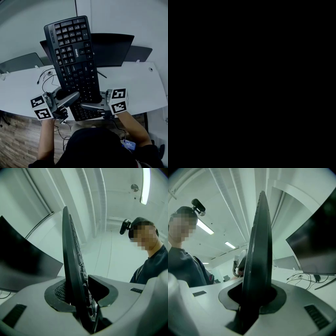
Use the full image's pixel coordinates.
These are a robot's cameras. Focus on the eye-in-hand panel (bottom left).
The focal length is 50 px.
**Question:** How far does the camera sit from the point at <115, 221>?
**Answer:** 135.2 cm

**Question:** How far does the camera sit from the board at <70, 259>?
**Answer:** 7.6 cm

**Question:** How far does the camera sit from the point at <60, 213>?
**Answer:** 54.2 cm

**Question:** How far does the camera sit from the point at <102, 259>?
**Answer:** 111.8 cm

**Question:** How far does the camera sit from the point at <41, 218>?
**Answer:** 45.9 cm

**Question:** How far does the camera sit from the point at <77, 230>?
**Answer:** 103.7 cm

